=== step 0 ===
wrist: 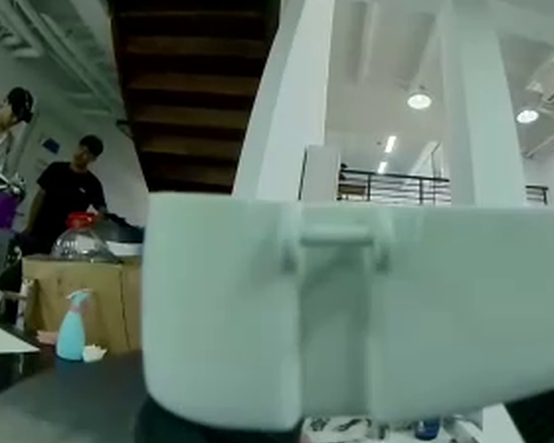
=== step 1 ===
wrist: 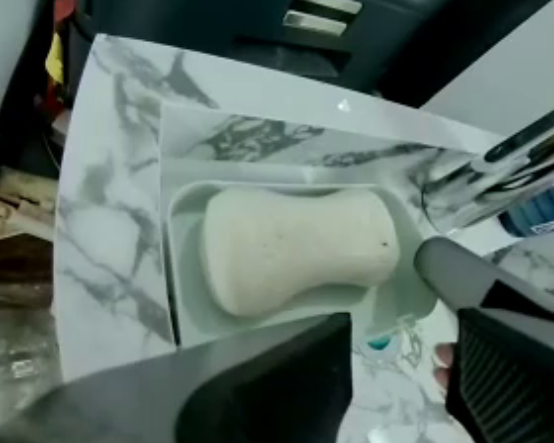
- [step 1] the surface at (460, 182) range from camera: 0.6 ft
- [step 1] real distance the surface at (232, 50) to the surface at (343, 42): 0.5 ft
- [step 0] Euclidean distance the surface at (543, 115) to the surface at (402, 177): 11.3 ft
